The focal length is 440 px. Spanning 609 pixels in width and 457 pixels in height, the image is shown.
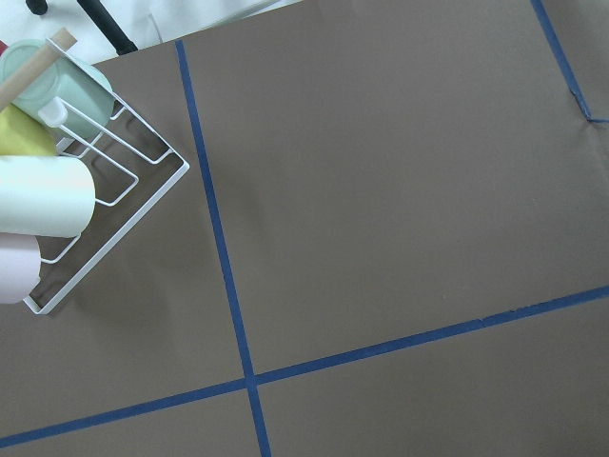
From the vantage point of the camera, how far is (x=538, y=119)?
18.11 inches

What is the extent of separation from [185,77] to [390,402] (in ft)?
1.368

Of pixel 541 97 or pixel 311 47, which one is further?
pixel 311 47

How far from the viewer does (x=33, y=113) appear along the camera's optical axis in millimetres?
366

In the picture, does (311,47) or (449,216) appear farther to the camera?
(311,47)

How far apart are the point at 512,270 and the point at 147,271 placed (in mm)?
376

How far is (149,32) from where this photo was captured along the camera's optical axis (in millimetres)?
644

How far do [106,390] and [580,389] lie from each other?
465 mm

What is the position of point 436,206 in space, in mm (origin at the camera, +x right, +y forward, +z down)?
(135, 455, -26)

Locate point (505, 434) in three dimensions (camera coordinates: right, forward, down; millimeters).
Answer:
(186, 409, 189)

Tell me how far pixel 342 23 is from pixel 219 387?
0.420 metres

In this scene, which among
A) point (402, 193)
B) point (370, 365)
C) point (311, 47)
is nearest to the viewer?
point (370, 365)

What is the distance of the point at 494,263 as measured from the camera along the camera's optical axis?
43.8 cm

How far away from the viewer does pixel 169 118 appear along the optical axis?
0.506 meters

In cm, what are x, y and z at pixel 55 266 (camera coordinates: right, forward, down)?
(-27.5, 48.8, 3.9)

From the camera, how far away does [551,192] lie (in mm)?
445

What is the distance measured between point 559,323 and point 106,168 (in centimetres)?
50.0

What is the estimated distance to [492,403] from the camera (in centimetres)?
41.5

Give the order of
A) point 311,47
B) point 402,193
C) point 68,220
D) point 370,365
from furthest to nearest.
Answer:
point 311,47 → point 402,193 → point 370,365 → point 68,220

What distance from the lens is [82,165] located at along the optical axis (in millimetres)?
397

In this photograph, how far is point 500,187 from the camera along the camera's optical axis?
451 millimetres

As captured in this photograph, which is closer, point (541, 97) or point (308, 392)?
point (308, 392)

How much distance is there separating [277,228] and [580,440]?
347 mm
